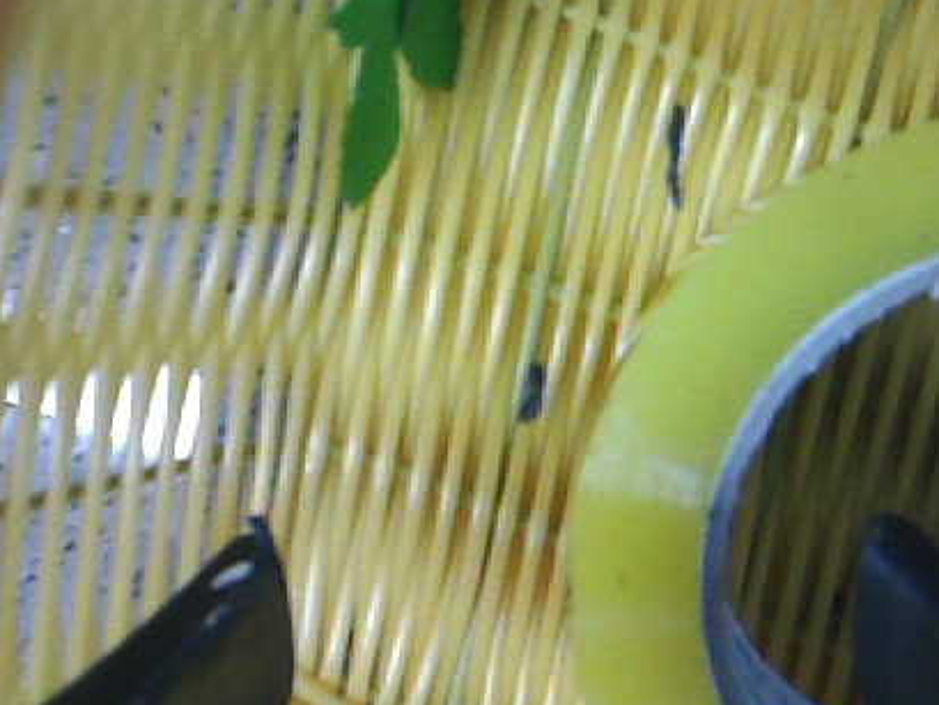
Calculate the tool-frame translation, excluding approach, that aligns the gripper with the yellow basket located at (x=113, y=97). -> Left: 5.7 centimeters / up: 4.4 centimeters.
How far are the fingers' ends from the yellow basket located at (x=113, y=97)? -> 8.7 centimeters.
